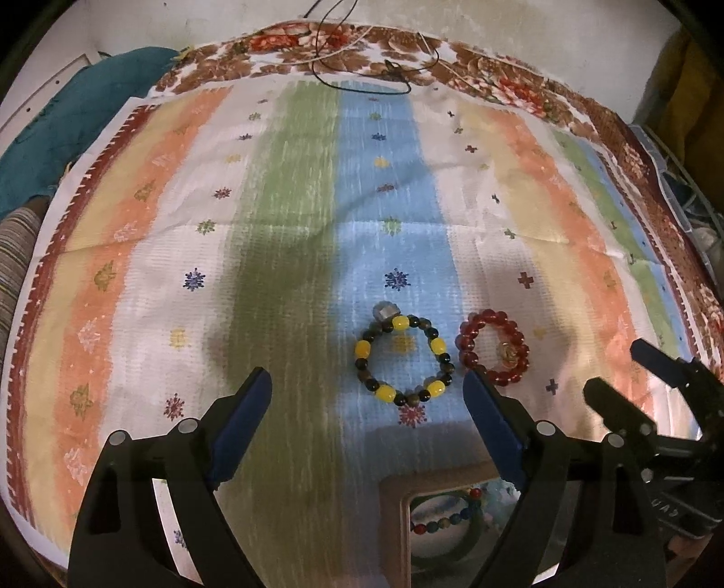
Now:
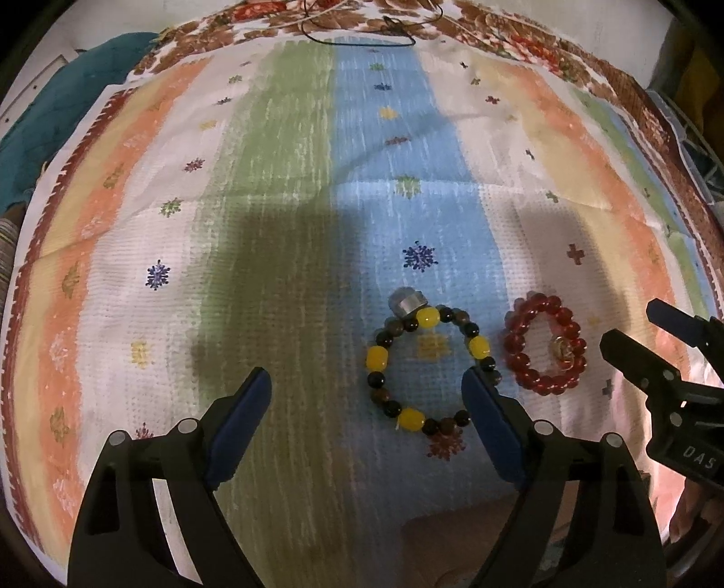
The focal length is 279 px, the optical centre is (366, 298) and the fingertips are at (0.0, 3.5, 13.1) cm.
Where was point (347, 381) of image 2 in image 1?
[340, 364]
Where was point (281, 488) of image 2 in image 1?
[288, 440]
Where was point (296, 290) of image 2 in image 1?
[306, 298]
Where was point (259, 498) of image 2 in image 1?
[270, 448]
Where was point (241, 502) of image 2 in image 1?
[254, 452]
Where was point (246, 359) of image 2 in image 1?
[268, 345]
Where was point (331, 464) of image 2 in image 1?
[327, 423]
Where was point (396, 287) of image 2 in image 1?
[378, 301]
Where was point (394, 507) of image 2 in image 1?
[373, 464]
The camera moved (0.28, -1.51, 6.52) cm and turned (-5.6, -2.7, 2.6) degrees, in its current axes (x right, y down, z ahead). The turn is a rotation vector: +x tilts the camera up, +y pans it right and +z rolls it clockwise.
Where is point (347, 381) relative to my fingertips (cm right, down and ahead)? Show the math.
Match in image 1: (340, 364)
Lens distortion: small
With the camera's turn undone = (340, 364) rotated by (5.6, 2.7, -2.6) degrees = (356, 336)
Parallax in y = 336 - 381 = -45 px
Pixels from centre = 336 - 298 = 38 px
Depth = (focal length · move down - pixels from centre · move ahead) / parallax = (279 · (-1.51) - 38 · 6.52) / (-45) = (-421.29 - 247.76) / (-45) = -669.05 / (-45) = 14.9 cm
Right of the camera ≈ -1.1 cm
Down from the camera ≈ 4.6 cm
Offset = (right, down, depth) - fingertips = (-1.1, 4.6, 14.9) - (0.0, 3.5, 13.1) = (-1.1, 1.1, 1.8) cm
Between the fingers? maybe
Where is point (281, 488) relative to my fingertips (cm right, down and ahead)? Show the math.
Match in image 1: (288, 440)
Lens distortion: too large to triangulate
Depth ≈ 11.8 cm
Right of the camera ≈ -4.6 cm
Down from the camera ≈ 10.1 cm
Offset = (right, down, depth) - fingertips = (-4.6, 10.1, 11.8) - (0.0, 3.5, 13.1) = (-4.6, 6.6, -1.3) cm
Between the fingers? no
